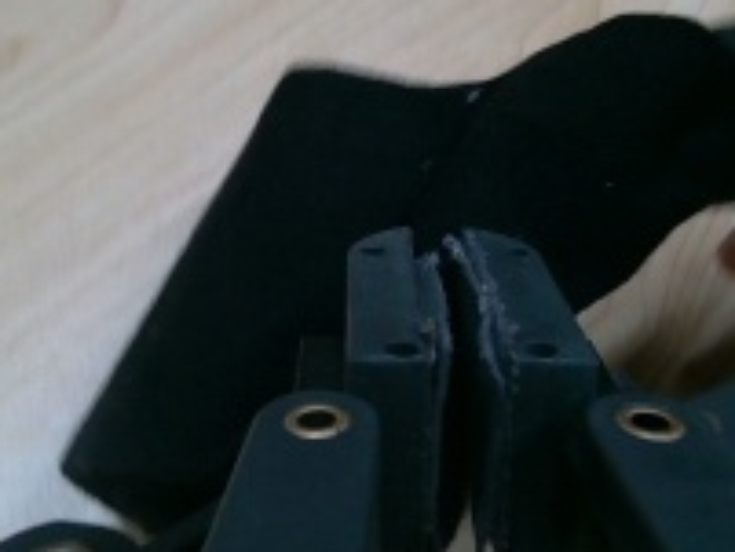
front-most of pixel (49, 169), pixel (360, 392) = pixel (360, 392)
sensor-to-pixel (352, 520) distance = 2.3 inches
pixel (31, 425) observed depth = 5.9 inches
